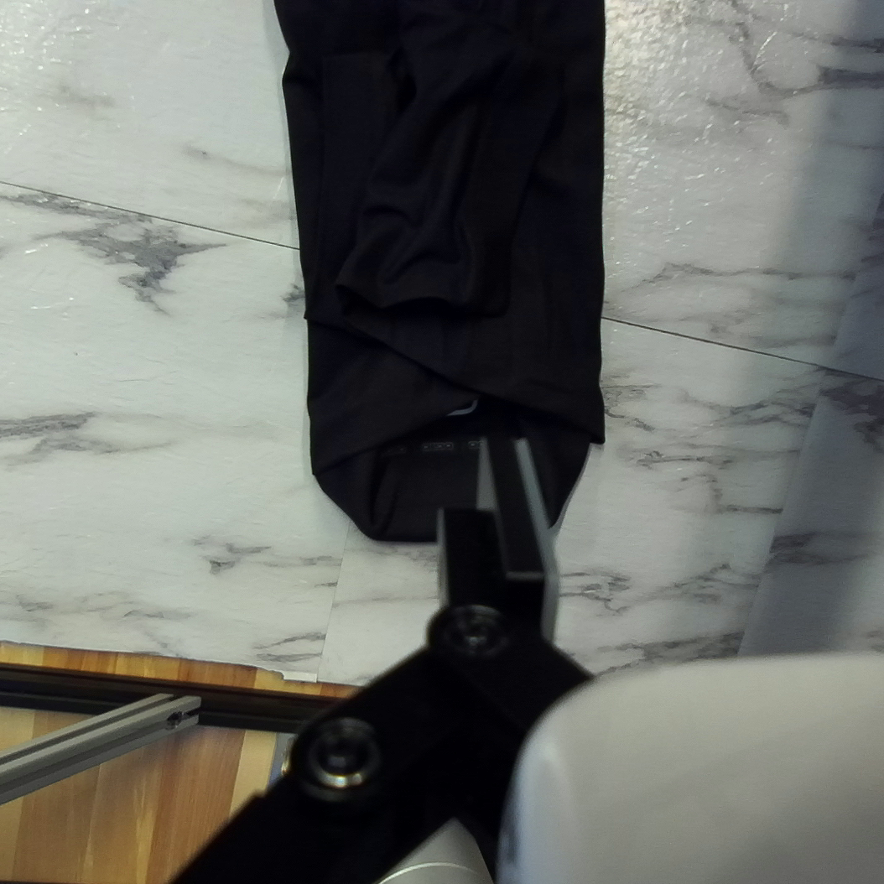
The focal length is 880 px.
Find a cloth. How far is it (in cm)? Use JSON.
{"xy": [442, 89], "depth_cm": 47.8}
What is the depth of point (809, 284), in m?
0.60
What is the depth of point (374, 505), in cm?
55.8
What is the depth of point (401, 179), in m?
0.50
